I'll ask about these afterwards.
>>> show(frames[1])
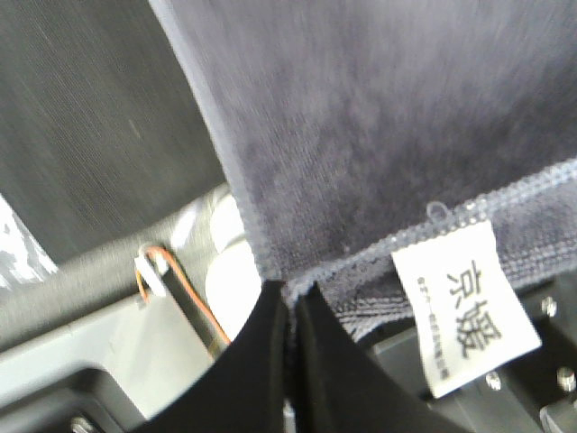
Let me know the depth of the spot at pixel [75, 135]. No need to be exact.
~10 in
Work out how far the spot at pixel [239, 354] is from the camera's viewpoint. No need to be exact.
~3 in
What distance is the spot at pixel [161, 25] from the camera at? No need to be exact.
~9 in
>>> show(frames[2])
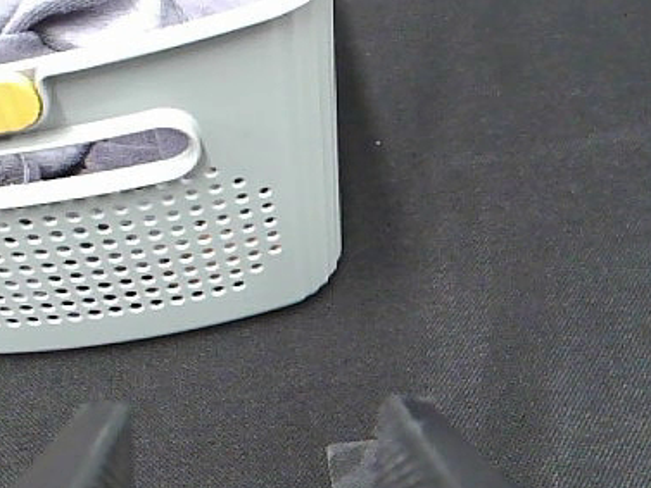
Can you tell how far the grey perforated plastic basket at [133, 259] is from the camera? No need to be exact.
~15 in
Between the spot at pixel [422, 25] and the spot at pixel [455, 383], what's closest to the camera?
the spot at pixel [455, 383]
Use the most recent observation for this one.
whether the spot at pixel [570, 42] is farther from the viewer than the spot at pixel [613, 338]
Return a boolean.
true
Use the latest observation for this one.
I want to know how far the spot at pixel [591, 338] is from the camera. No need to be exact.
~17 in
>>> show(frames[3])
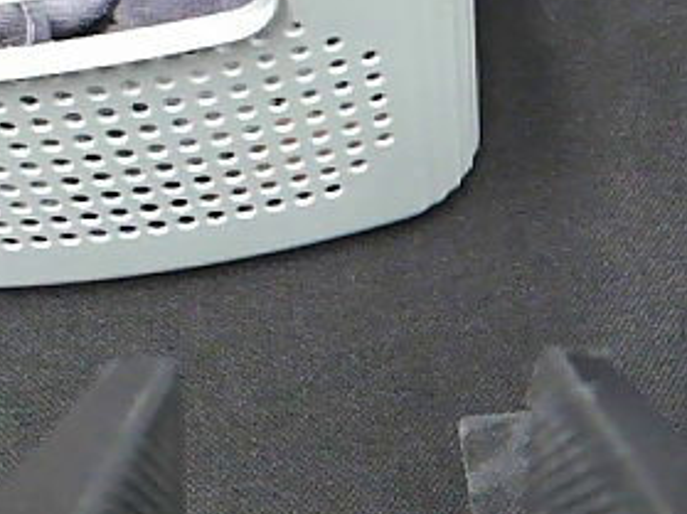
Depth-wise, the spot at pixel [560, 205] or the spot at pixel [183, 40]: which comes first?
the spot at pixel [183, 40]
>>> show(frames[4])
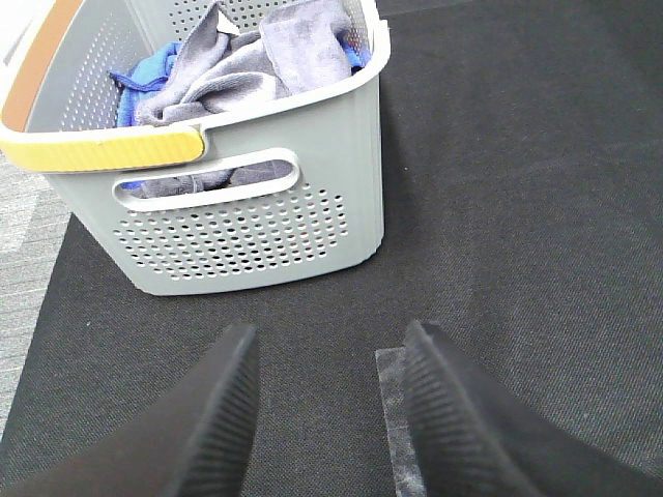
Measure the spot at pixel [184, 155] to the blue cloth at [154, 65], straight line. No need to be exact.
~12 in
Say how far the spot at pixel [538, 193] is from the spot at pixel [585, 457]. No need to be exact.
~17 in
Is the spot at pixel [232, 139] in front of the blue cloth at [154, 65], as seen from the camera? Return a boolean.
true
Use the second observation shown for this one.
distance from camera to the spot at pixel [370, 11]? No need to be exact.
~24 in
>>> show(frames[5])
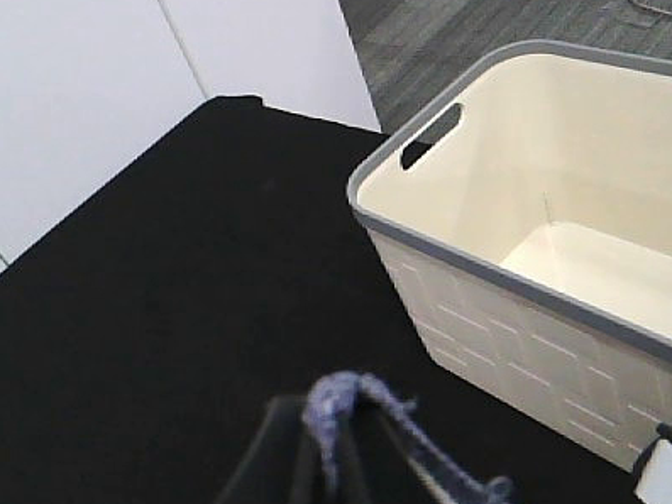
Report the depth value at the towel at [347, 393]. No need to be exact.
~5 in
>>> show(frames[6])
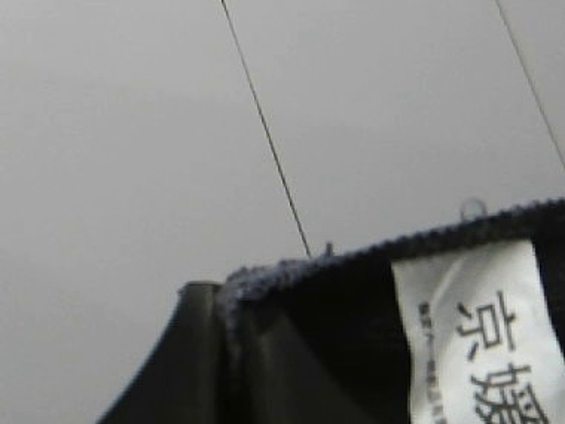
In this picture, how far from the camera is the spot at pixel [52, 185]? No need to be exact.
~23 in
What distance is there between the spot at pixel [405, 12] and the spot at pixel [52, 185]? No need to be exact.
~15 in
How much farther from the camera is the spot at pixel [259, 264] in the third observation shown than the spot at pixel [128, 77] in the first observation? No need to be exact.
8 in
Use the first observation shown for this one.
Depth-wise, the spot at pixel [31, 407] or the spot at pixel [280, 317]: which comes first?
the spot at pixel [280, 317]
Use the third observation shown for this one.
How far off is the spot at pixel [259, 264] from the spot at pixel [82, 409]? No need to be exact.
~13 in
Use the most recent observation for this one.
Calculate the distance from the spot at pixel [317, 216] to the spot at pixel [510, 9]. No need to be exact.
~12 in
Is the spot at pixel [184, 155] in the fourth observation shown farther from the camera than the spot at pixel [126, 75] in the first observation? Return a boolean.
true
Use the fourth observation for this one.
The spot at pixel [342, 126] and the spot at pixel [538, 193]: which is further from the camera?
the spot at pixel [538, 193]
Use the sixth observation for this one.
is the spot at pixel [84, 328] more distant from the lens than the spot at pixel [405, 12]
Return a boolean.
false
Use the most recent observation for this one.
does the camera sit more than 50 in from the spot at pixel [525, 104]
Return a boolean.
false
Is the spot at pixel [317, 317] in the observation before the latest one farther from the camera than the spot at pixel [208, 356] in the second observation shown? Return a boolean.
true
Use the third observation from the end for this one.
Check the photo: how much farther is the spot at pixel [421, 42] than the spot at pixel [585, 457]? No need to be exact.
~23 in
